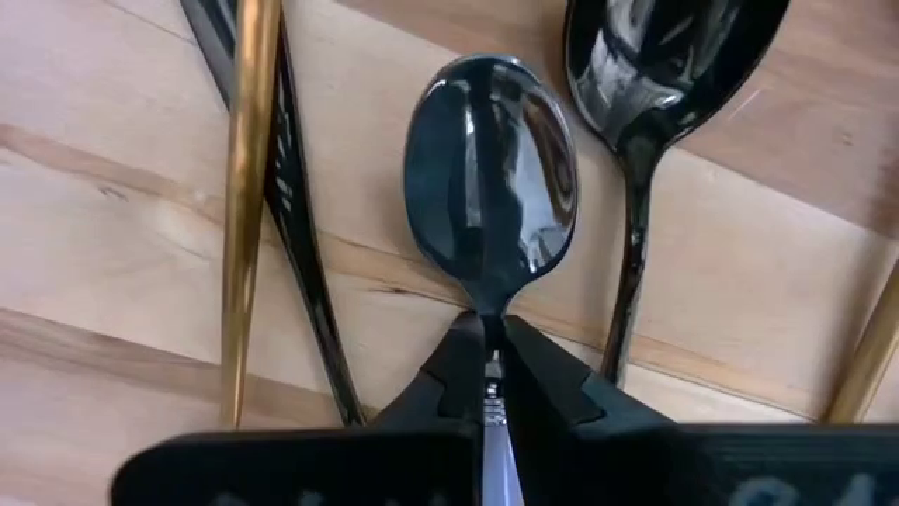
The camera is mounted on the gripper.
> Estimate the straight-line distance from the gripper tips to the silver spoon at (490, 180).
approximately 1.5 in
